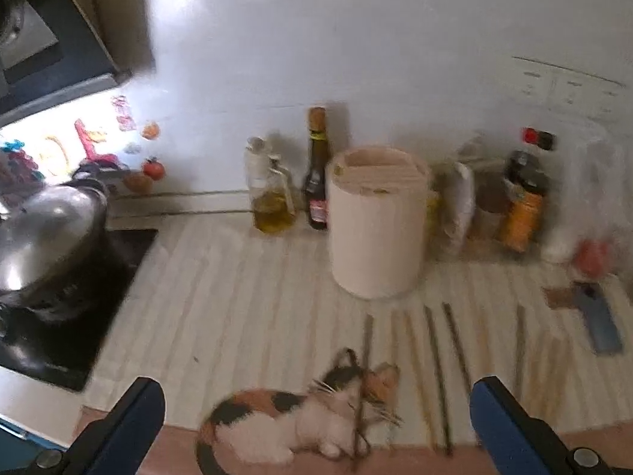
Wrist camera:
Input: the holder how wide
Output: 16.9 cm
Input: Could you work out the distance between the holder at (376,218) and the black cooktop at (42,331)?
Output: 73.7 cm
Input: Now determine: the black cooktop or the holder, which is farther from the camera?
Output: the black cooktop
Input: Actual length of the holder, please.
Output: 26.5 cm
